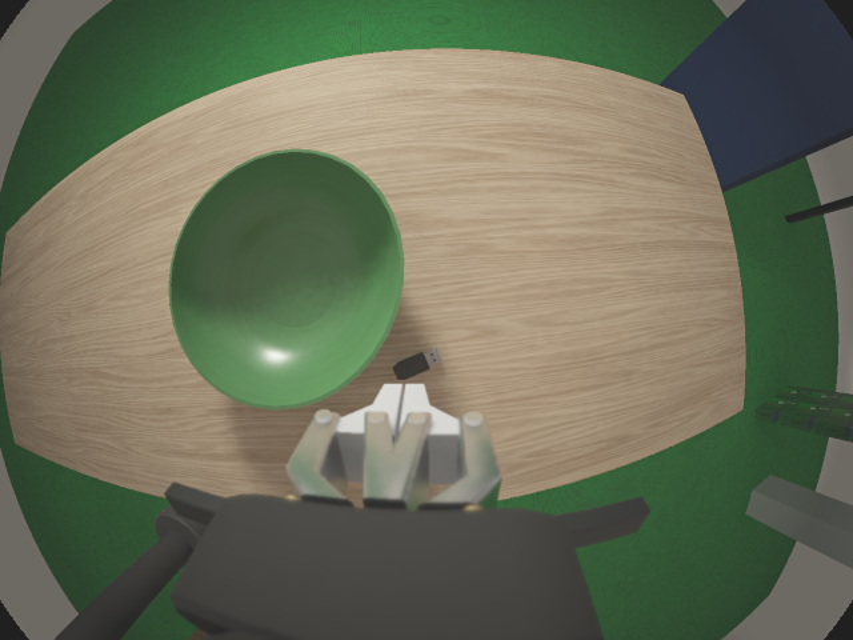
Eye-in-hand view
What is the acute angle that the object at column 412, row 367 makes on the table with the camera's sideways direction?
24°
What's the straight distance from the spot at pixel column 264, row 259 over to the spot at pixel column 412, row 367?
6.5 inches
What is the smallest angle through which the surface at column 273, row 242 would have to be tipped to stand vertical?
80°
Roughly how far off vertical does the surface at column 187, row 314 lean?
20°
